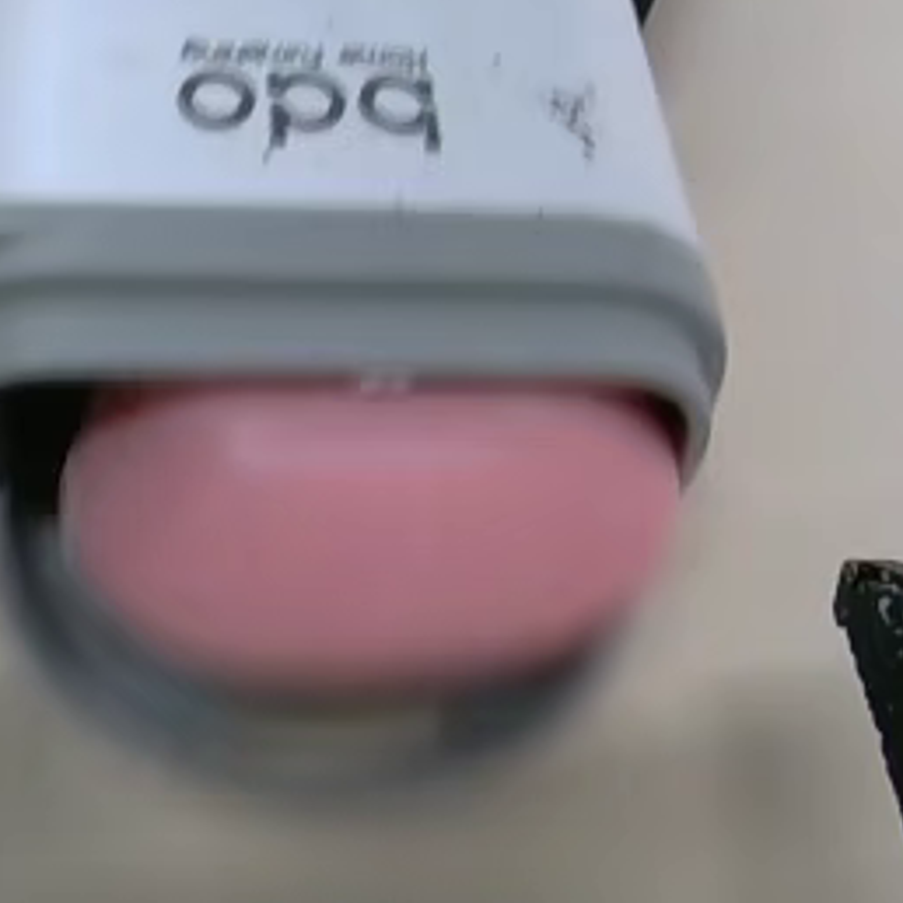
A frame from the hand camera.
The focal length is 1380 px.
**Question:** How far back from the lens is the pink soap bar in inches? Answer in JSON.
**Answer:** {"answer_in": 3.6}

**Question:** The pink soap bar less wide than 0.36 inches? Answer in JSON.
**Answer:** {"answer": false}

**Question:** How much does the pink soap bar measure along its longest side in inches? Answer in JSON.
**Answer:** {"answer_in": 1.7}

